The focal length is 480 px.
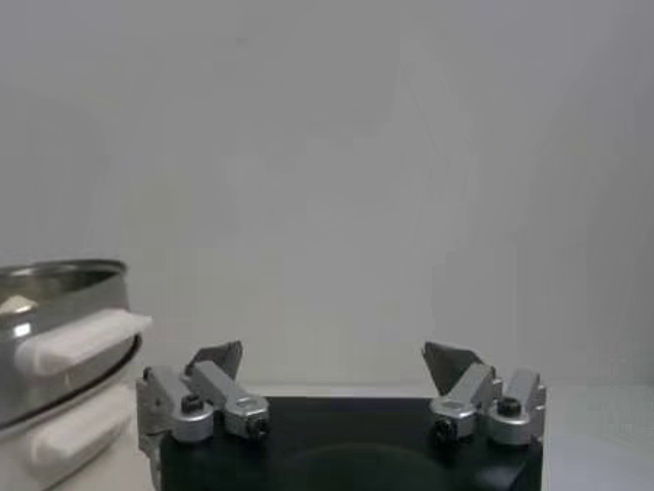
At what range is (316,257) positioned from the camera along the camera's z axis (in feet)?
2.062

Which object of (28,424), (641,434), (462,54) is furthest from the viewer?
(462,54)

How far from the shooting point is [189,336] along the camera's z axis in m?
0.693

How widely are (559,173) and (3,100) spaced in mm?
773

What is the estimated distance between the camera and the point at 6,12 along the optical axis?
66.3 cm

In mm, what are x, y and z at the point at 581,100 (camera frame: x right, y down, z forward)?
(280, -160, 529)

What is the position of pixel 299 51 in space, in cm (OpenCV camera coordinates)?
(-3.4, -23.9, 58.5)

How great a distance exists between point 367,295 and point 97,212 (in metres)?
0.412

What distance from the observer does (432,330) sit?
0.614 meters

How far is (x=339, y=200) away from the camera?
1.993ft

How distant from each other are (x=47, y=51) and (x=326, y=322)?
54.9 cm

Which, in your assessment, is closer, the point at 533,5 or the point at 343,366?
the point at 533,5

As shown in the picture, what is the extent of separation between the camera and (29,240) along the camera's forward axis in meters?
0.726

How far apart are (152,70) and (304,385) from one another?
474 mm

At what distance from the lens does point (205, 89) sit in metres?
0.620

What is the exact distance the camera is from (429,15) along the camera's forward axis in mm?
545

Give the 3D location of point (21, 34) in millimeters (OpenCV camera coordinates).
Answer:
(-441, -304, 665)

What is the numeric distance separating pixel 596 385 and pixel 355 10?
20.95 inches

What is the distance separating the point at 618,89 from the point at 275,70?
1.282 ft

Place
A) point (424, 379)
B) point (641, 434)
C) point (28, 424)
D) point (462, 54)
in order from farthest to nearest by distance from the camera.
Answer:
point (424, 379)
point (462, 54)
point (641, 434)
point (28, 424)

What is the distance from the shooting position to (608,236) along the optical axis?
55.0 cm

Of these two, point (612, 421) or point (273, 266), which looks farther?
point (273, 266)

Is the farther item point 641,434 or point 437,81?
point 437,81
